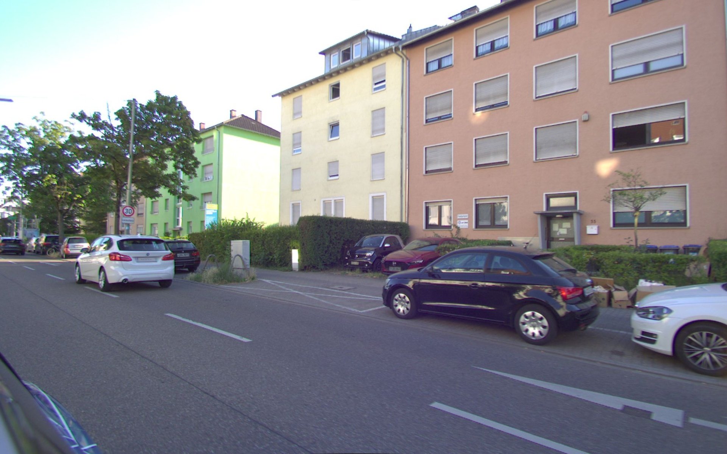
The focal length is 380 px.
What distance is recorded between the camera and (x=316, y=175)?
88.3 ft

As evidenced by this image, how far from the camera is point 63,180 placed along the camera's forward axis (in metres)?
28.4

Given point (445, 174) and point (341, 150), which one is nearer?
point (445, 174)

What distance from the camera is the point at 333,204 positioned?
25678 millimetres

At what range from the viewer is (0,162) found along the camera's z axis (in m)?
29.7

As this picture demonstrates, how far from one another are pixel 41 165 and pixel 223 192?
1428cm

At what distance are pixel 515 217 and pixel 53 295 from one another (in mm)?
17065

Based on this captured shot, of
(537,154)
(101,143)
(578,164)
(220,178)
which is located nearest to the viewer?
(578,164)

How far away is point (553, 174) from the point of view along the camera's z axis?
16.5 metres

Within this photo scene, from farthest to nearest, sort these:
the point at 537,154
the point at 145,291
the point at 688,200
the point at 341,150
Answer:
the point at 341,150 > the point at 537,154 > the point at 688,200 > the point at 145,291

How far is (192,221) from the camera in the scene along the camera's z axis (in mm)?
39031

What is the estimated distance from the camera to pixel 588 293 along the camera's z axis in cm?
567

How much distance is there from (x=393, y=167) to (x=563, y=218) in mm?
9488

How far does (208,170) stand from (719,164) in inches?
1462

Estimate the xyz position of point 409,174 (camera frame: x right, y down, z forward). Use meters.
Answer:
(2.95, -2.82, 21.48)

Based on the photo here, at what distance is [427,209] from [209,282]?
1239cm

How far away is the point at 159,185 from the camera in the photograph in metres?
22.3

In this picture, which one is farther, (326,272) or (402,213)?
(402,213)

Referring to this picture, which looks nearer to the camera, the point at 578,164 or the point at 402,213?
the point at 578,164

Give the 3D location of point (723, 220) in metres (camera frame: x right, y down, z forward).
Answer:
(12.48, -0.17, 12.88)

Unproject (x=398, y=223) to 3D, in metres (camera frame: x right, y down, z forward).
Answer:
(2.21, -0.13, 20.24)

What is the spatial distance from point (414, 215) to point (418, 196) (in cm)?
106

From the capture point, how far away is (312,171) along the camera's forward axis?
89.3 ft
